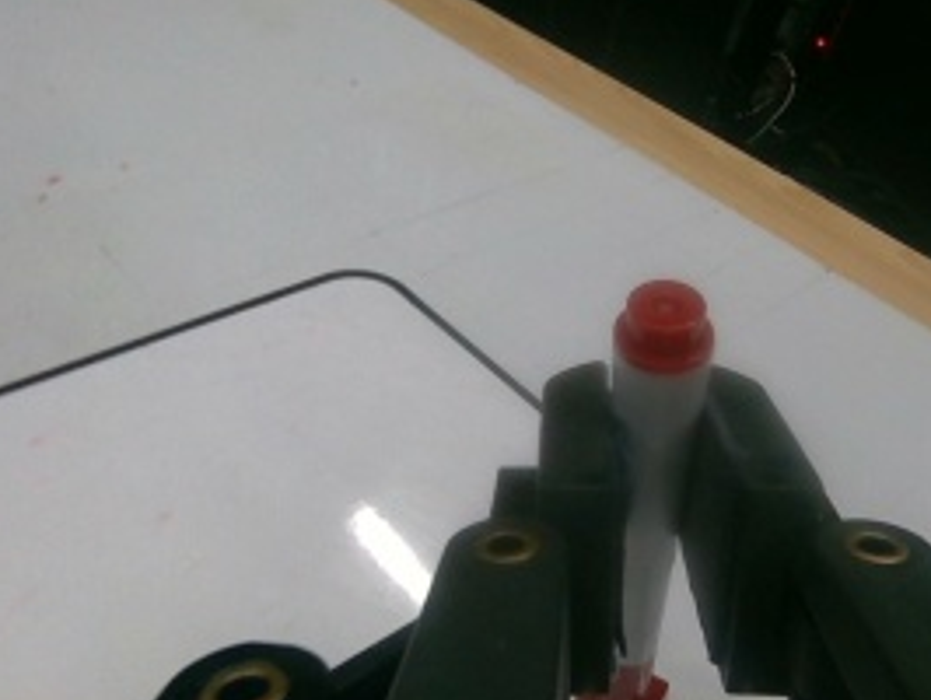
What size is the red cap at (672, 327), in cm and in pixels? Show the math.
True span: about 1.1 cm
Opposite edges: (617, 327), (712, 327)
Apparent span = 712 - 617 = 95 px
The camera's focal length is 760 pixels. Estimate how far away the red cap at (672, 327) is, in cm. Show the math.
Distance = focal length * true span / apparent span = 760 * 1.1 / 95 = 8.8 cm
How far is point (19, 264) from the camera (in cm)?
23.8
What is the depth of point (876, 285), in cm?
36.8
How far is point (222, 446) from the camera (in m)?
0.20
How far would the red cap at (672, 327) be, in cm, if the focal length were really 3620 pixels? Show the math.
Distance = focal length * true span / apparent span = 3620 * 1.1 / 95 = 41.9 cm
